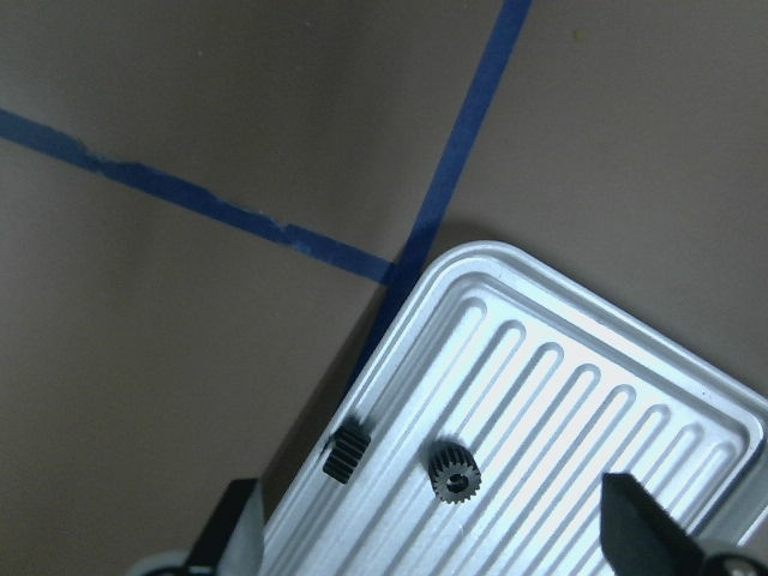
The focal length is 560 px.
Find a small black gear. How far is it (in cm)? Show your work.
Position in the image: (454, 473)
Edge pixels: (432, 484), (475, 462)
Span in the image = √((475 − 432)² + (484 − 462)²) = 48 px
True span ≈ 2.1 cm
Distance = focal length × true span ÷ span in the image = 560 × 2.1 ÷ 48 = 24.5 cm
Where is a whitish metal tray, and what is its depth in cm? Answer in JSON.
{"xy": [505, 360], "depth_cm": 24.1}
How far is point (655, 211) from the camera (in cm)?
23.1
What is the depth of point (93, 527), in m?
0.249
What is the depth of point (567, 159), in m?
0.223
